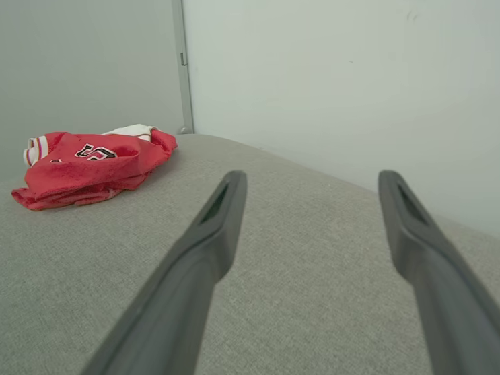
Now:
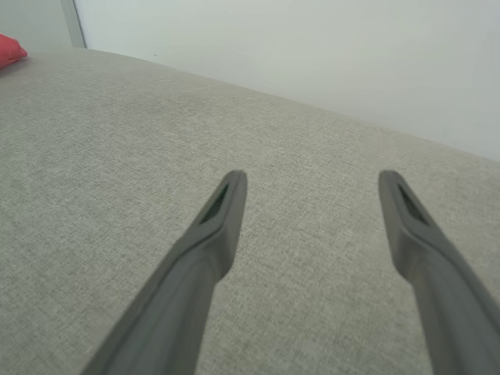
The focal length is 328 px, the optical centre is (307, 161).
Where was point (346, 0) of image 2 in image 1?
[440, 112]
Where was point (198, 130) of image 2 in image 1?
[342, 237]
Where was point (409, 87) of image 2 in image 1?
[496, 189]
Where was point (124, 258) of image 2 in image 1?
[336, 358]
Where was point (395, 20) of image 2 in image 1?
[485, 132]
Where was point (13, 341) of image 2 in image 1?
out of view
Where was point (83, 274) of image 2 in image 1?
[313, 370]
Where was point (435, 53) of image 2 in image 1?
out of view
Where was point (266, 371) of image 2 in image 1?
out of view
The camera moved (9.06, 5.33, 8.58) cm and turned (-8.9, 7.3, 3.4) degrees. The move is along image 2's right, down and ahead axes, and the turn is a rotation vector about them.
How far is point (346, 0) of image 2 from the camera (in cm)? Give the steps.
In image 1: (440, 112)
Lens distortion: small
Without the rotation = (440, 112) rotated by (8.9, -7.3, -3.4) degrees = (393, 55)
Shift in y = 55 - 0 = 55 px
Pixels from centre = 55 - 161 = -106 px
Depth = (focal length × move down - pixels from centre × move ahead) / shift = (328 × 5.33 - (-106) × 8.58) / 55 = (1748.24 - (-909.48)) / 55 = 2657.72 / 55 = 48.3 cm
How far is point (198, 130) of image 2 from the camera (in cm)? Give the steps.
In image 1: (342, 237)
Lens distortion: small
Without the rotation = (342, 237) rotated by (8.9, -7.3, -3.4) degrees = (303, 184)
Shift in x = 303 - 198 = 105 px
Pixels from centre = 303 - 307 = -4 px
Depth = (focal length × move right - pixels from centre × move ahead) / shift = (328 × 9.06 - (-4) × 8.58) / 105 = (2971.68 - (-34.32)) / 105 = 3006 / 105 = 28.6 cm
